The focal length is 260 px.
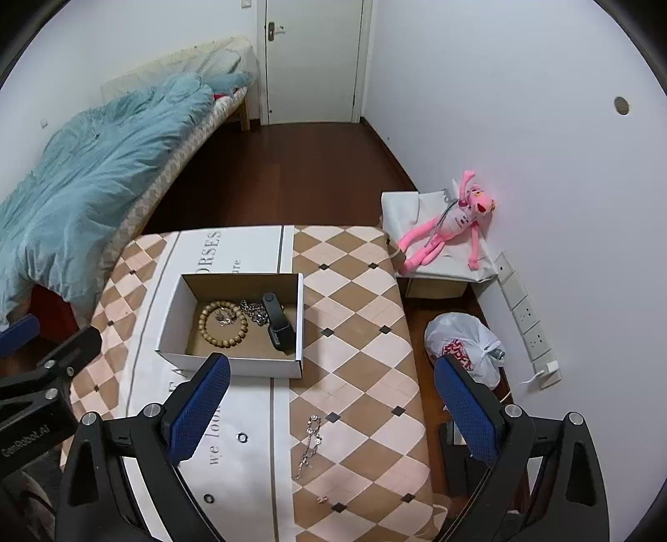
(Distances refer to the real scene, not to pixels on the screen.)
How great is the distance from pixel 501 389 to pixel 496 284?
35.3cm

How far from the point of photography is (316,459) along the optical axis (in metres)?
0.252

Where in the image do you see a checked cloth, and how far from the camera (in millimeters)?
(359, 333), 358 millimeters

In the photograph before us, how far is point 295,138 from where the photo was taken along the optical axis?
180.9 cm

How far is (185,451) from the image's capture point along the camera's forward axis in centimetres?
6.1

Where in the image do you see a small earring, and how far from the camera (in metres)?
[321,498], 0.220 metres

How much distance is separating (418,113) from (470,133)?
0.489m

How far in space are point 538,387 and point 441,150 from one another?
3.262 ft

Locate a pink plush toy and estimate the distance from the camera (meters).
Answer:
(446, 226), 0.800 meters

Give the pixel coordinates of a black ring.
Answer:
[241, 437]

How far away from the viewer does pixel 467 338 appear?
668mm

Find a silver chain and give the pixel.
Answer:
[252, 311]

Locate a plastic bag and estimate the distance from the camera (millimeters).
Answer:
(462, 346), 625 millimeters

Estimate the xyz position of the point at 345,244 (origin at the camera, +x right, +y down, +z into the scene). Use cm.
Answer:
(2.5, -7.0, 46.3)

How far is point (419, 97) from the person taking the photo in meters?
1.019

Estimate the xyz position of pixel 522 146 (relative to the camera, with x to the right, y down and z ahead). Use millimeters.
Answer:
(547, -393, 504)

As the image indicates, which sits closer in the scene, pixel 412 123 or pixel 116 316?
pixel 116 316

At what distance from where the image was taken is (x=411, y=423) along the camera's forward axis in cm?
28.2

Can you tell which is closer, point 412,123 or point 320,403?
point 320,403

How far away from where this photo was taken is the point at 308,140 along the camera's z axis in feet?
5.877

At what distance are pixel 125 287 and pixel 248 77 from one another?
1934mm

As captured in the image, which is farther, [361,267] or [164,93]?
[164,93]

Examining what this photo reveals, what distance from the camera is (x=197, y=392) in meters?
0.077
